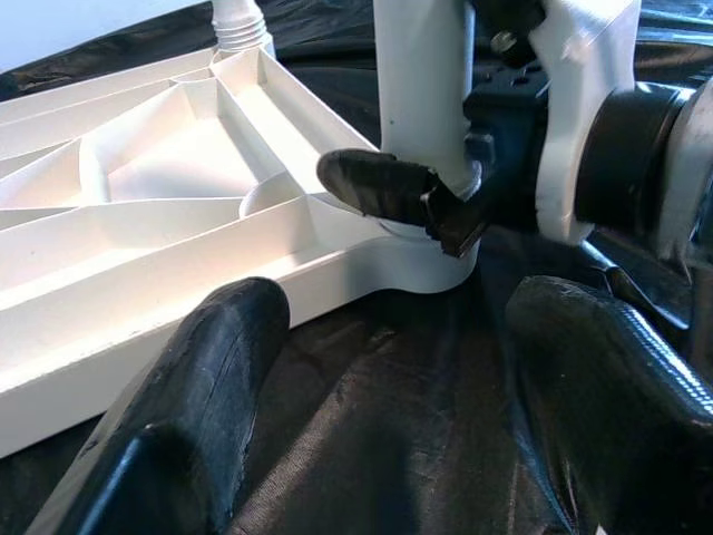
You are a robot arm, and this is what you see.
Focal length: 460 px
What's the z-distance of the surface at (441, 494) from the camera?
Roughly 15.5 cm from the viewpoint.
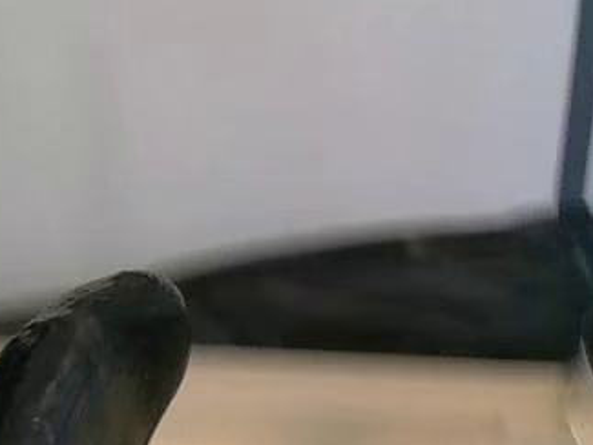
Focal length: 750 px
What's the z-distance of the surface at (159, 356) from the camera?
Roughly 9.0 cm from the viewpoint.
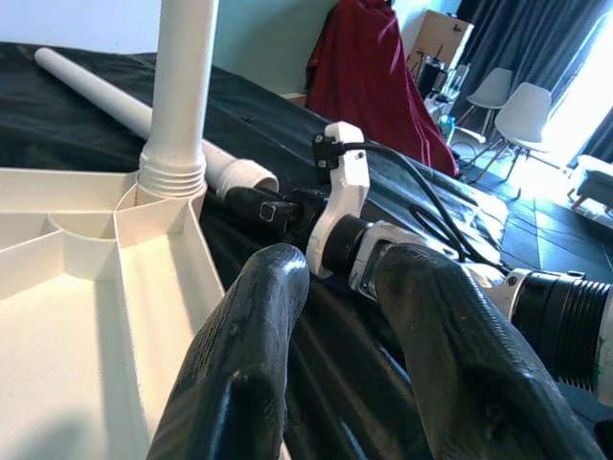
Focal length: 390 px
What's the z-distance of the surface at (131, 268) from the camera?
Roughly 27.2 cm from the viewpoint.
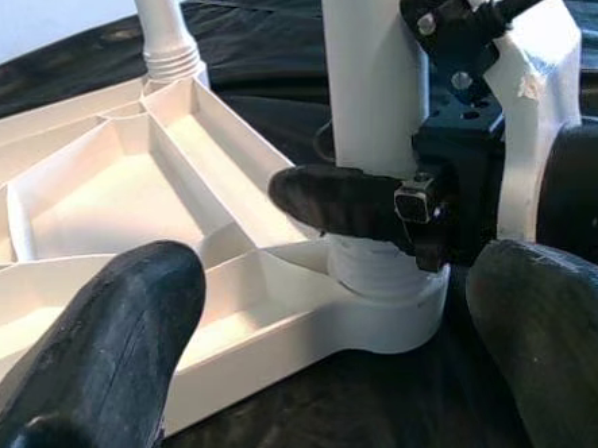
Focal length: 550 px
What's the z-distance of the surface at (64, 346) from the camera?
Roughly 6.4 cm from the viewpoint.
